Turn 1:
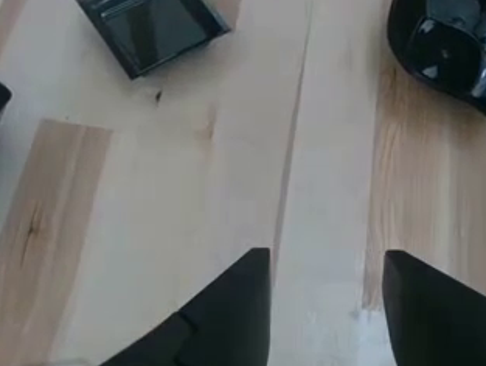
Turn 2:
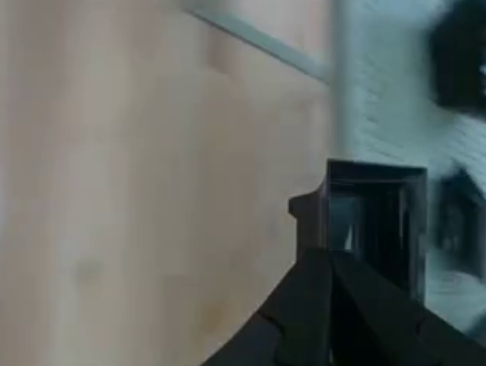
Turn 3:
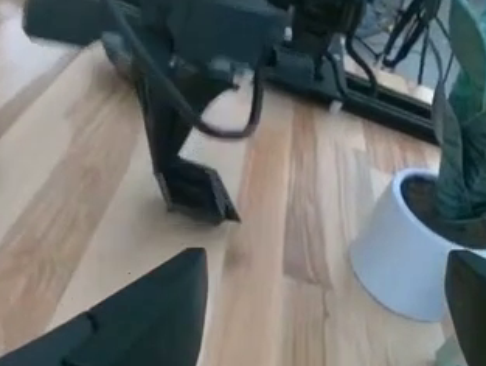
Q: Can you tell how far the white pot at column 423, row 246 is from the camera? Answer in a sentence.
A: The distance from the camera to the white pot at column 423, row 246 is 33.5 centimetres.
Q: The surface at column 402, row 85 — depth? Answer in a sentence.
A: In this image, the depth of the surface at column 402, row 85 is roughly 68.7 centimetres.
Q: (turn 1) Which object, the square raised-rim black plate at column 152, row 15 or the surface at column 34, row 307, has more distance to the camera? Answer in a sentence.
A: Of the square raised-rim black plate at column 152, row 15 and the surface at column 34, row 307, the more remote from the camera is the square raised-rim black plate at column 152, row 15.
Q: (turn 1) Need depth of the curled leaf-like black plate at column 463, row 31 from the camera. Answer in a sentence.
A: The camera sees the curled leaf-like black plate at column 463, row 31 at a depth of 28.4 centimetres.
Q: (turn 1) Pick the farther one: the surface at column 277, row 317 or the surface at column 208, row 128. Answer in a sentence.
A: Between the surface at column 208, row 128 and the surface at column 277, row 317, the one that lies farther from the camera is the surface at column 208, row 128.
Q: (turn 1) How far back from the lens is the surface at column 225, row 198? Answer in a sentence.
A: The surface at column 225, row 198 has a depth from the camera of 26.0 centimetres.
